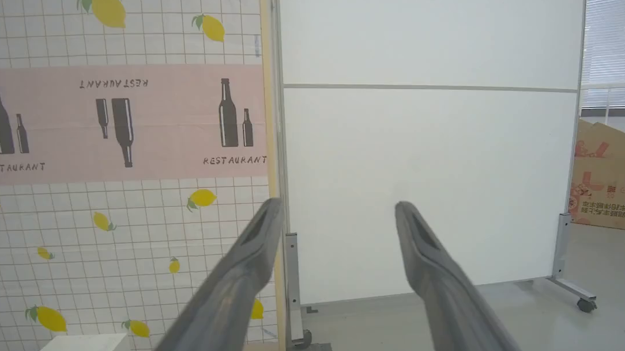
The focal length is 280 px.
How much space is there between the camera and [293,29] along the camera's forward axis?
94.9 centimetres

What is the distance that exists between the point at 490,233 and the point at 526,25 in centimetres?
81.1

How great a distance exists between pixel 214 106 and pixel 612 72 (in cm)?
305.4

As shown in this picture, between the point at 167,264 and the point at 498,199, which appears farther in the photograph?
the point at 498,199

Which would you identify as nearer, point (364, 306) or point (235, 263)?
point (235, 263)

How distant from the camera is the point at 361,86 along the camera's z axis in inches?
38.99

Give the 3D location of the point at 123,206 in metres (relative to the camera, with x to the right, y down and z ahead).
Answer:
(-0.534, 0.088, 0.825)

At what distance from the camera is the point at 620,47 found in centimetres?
203.0

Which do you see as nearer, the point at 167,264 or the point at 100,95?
the point at 100,95

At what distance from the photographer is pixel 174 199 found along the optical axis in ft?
2.736

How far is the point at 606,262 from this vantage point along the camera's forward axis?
1.329 meters

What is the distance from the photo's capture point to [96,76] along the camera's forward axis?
2.521 ft

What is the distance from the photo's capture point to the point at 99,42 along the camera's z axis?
0.755 m

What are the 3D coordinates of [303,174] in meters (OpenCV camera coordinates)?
(-0.028, -0.004, 1.017)

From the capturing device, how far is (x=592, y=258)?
1.390m

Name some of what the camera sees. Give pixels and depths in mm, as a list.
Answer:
- castor (582, 304): 997 mm

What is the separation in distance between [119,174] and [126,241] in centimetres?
19.9

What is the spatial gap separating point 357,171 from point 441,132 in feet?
1.139
